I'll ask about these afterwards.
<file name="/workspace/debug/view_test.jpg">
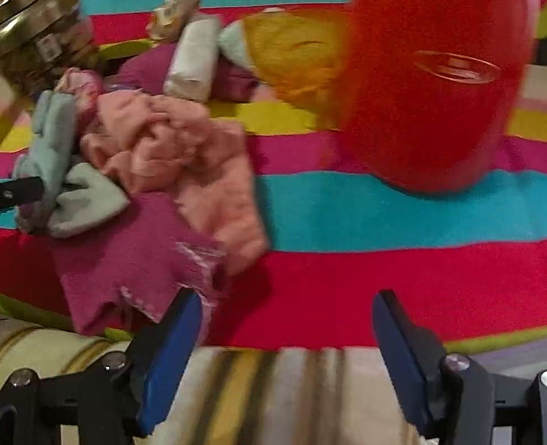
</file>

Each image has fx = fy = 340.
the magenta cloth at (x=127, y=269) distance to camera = 20.3 centimetres
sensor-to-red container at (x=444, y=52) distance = 14.7 centimetres
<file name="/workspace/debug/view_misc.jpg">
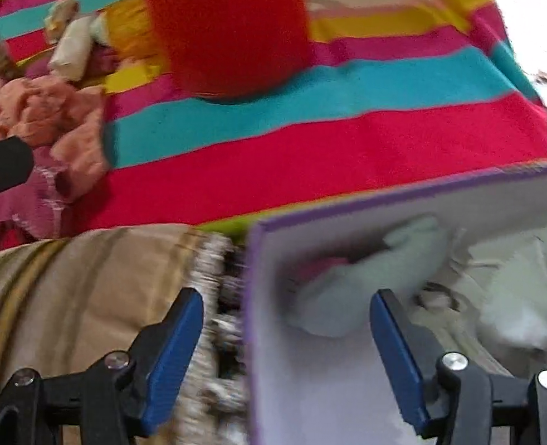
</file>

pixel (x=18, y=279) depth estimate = 15.1 centimetres
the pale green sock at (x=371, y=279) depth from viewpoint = 22.8 centimetres
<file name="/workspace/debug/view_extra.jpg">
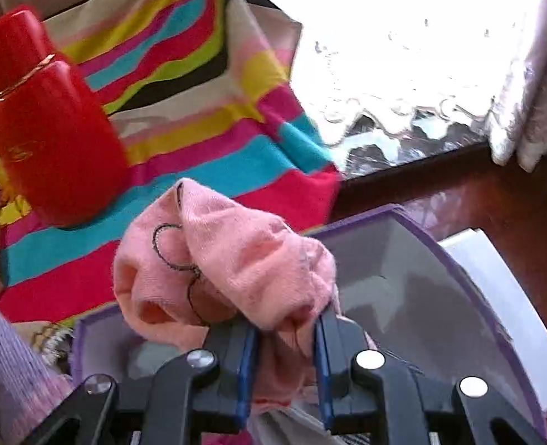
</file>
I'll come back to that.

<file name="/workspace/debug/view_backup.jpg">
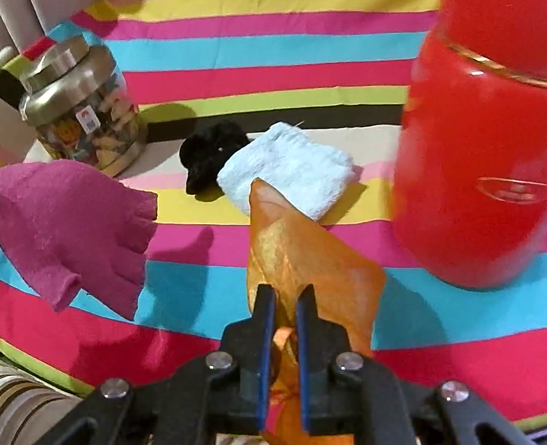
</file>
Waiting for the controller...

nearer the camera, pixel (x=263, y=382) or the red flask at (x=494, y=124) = pixel (x=263, y=382)
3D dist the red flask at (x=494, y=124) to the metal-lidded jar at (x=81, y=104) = 37.6 centimetres
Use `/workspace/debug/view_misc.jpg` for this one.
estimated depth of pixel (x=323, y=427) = 22.6 centimetres
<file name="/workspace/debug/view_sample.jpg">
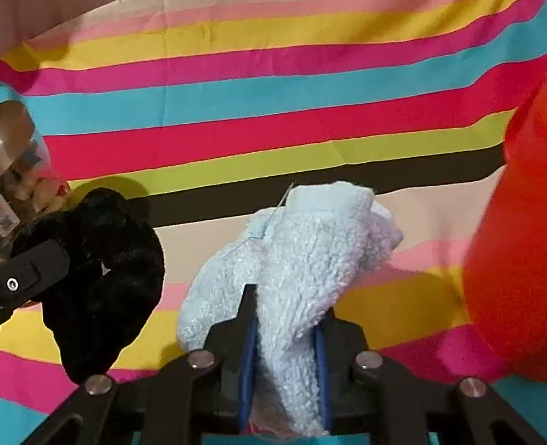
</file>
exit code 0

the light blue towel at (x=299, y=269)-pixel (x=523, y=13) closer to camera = the light blue towel at (x=299, y=269)
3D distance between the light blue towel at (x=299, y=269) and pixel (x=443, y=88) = 38.6 centimetres
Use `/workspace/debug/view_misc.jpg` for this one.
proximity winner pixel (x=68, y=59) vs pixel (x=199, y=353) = pixel (x=199, y=353)
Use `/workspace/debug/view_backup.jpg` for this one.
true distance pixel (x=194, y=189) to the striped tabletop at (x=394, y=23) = 40.6 centimetres
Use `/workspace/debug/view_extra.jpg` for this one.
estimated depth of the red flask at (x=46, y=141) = 26.3 centimetres
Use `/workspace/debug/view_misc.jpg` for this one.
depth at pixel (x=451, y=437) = 5.0 centimetres
